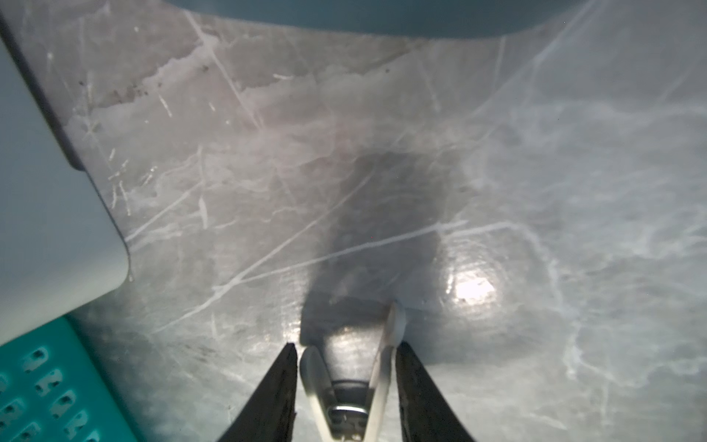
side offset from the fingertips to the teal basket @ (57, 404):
0.119 m to the left.
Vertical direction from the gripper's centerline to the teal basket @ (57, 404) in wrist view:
Down.
